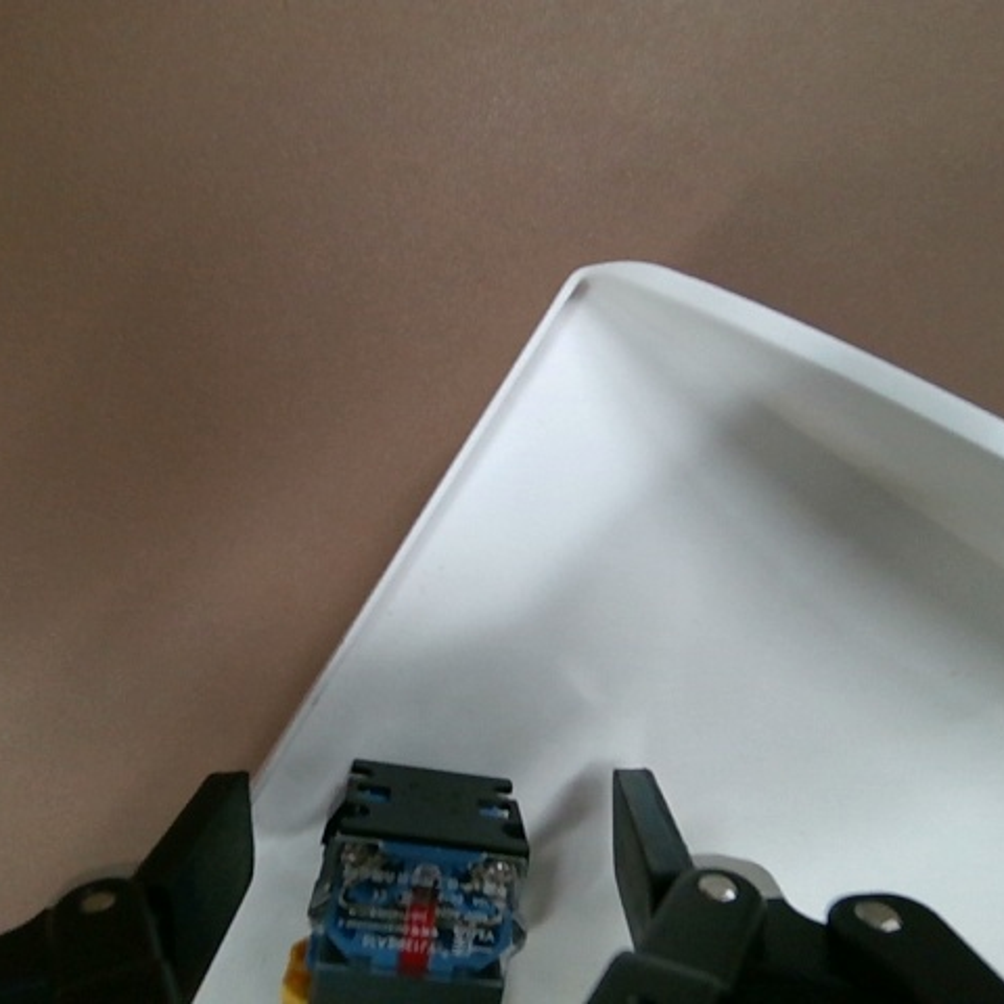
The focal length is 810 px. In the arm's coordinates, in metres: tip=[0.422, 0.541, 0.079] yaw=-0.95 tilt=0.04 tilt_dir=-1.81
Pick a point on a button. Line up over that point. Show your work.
Button: at (421, 879)
Going straight down, the gripper lands at: (430, 799)
Gap right in the image ≈ -0.001 m
Gap up in the image ≈ 0.001 m
Image right, in the arm's axes = (cos(yaw), sin(yaw)) = (cos(-0.95), sin(-0.95)) = (0.582, -0.813)
Image up, in the arm's axes = (-sin(yaw), cos(yaw)) = (0.813, 0.582)
Move = gap right × image right + gap up × image up = -0.001 × (0.582, -0.813) + 0.001 × (0.813, 0.582) = (0.000, 0.001) m
Target = tip + move = (0.422, 0.541) + (0.000, 0.001) = (0.422, 0.542) m
Distance to move = √(0.000² + 0.001²) = 0.001 m
Lined up already (within 0.02 m)? 0.001 < 0.02, so yes
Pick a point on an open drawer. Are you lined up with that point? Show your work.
Open drawer: at (814, 628)
Going straight down, the gripper lands at: (430, 799)
Gap right in the image ≈ 0.079 m
Gap up in the image ≈ 0.033 m
Image right, in the arm's axes = (cos(yaw), sin(yaw)) = (cos(-0.95), sin(-0.95)) = (0.582, -0.813)
Image up, in the arm's axes = (-sin(yaw), cos(yaw)) = (0.813, 0.582)
Move = gap right × image right + gap up × image up = 0.079 × (0.582, -0.813) + 0.033 × (0.813, 0.582) = (0.073, -0.045) m
Target = tip + move = (0.422, 0.541) + (0.073, -0.045) = (0.495, 0.496) m
Distance to move = √(0.073² + (-0.045)²) = 0.086 m
Lined up (within 0.02 m)? 0.086 ≥ 0.02, so no
